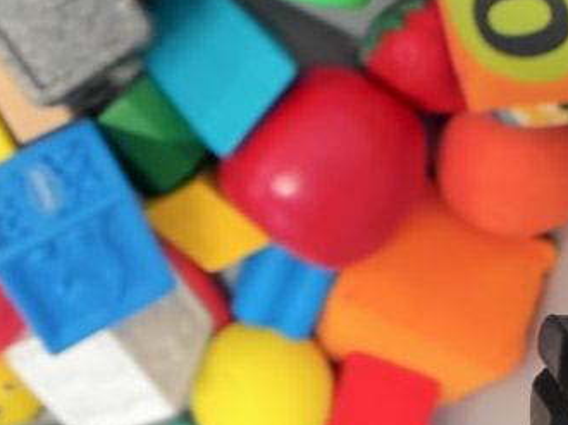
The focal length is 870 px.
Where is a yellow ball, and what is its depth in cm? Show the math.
Pixel: (264, 384)
Edges: (197, 380), (328, 417)
Size in pixels = √((328 − 197)² + (417 − 380)²) = 136 px
Actual size ≈ 5.9 cm
Depth = focal length × actual size / size in pixels = 870 × 5.9 / 136 = 37.7 cm
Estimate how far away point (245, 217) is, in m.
0.335
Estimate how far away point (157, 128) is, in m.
0.352
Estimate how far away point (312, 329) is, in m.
0.392
